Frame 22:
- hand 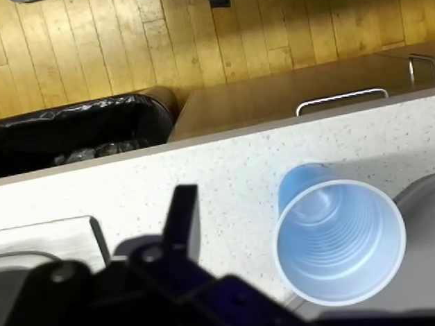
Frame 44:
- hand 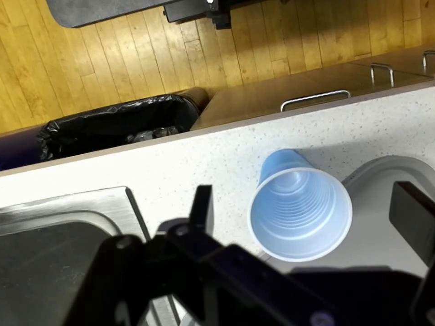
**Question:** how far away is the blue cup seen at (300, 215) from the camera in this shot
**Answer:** The depth of the blue cup seen at (300, 215) is 35.8 centimeters.

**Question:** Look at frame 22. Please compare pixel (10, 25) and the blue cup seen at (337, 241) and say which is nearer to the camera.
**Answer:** Out of pixel (10, 25) and the blue cup seen at (337, 241), closest to the camera is the blue cup seen at (337, 241).

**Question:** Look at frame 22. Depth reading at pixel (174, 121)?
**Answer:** Pixel (174, 121) sits 82.4 centimeters from the camera.

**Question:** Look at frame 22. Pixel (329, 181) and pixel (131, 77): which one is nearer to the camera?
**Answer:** Of pixel (329, 181) and pixel (131, 77), nearest the camera position is pixel (329, 181).

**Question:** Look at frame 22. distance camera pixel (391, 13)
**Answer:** From the lens, pixel (391, 13) is about 124.9 centimeters away.

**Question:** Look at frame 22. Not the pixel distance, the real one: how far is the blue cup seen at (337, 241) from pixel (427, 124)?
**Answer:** The vector from the blue cup seen at (337, 241) to pixel (427, 124) has a length of 13.4 centimeters.

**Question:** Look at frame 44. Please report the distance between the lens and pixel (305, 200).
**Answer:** The distance between the camera and pixel (305, 200) comes out to 37.2 centimeters.

